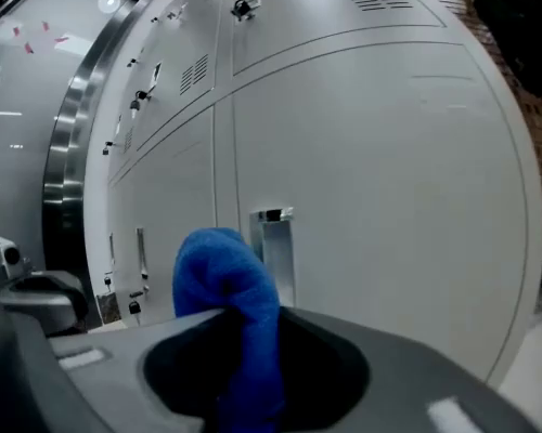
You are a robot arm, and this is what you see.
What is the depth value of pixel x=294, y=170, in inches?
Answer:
5 in
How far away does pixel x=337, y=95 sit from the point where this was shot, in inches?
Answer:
5 in
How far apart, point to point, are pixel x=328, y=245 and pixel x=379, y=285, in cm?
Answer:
5 cm
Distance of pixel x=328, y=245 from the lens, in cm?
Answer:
12 cm
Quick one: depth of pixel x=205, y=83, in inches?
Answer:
8 in
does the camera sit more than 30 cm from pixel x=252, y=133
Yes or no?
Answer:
no
